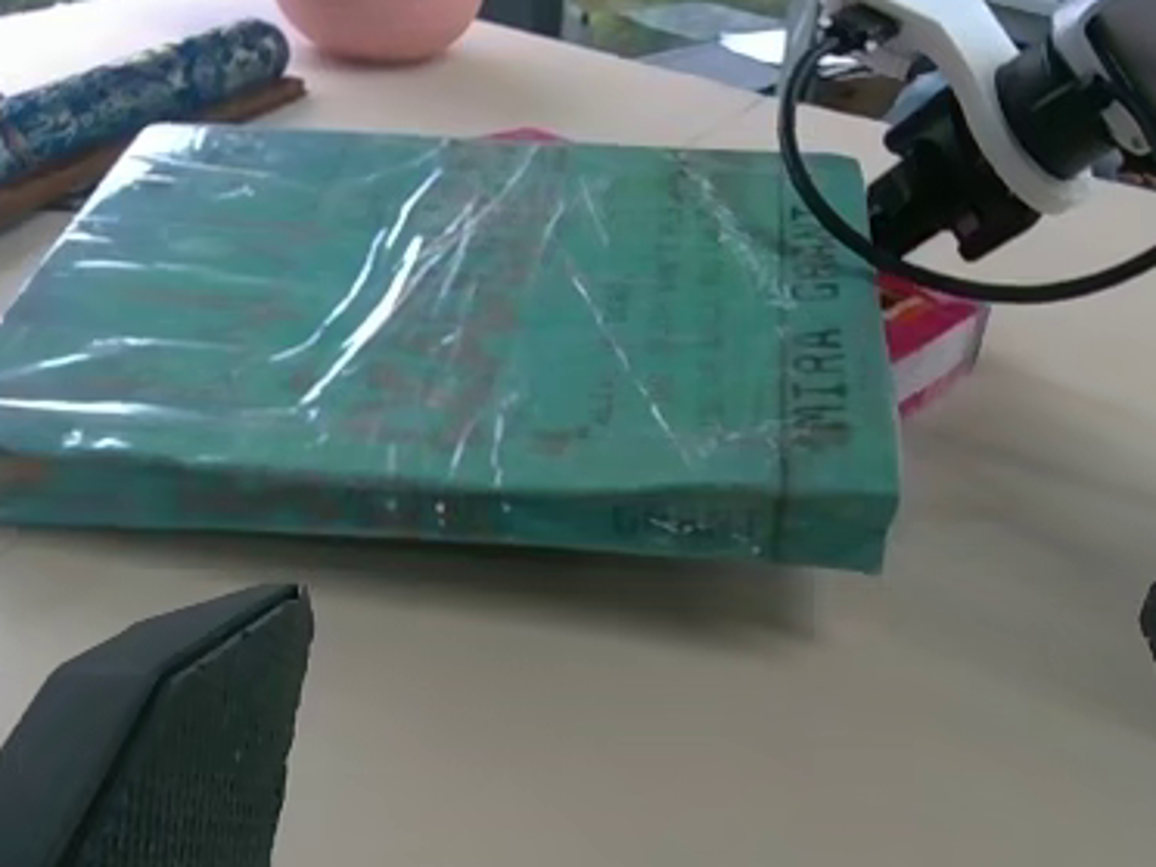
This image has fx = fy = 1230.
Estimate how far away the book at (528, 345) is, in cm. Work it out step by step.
True size ~ 24.4 cm
Edge pixels: (4, 318), (885, 365)
Size in pixels = sqrt((885 - 4)**2 + (365 - 318)**2) = 882 px
Depth = focal length * true size / size in pixels = 1230 * 24.4 / 882 = 34.0 cm
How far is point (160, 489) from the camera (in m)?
0.299
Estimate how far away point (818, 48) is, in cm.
40.1
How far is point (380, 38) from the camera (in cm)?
69.1
